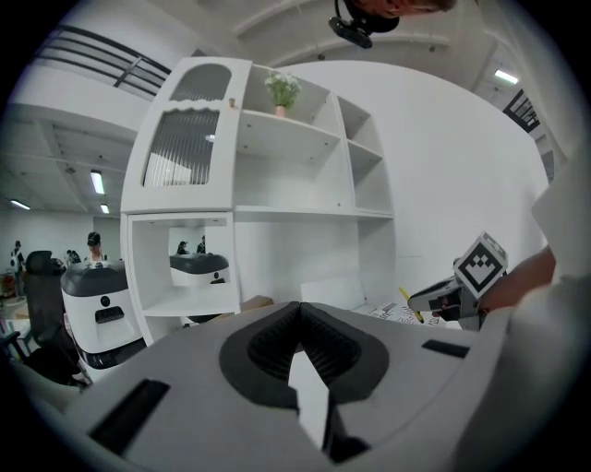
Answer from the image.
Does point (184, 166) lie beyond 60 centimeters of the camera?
no
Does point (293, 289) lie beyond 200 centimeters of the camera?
no
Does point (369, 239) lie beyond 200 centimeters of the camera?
no
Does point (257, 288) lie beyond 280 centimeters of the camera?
no
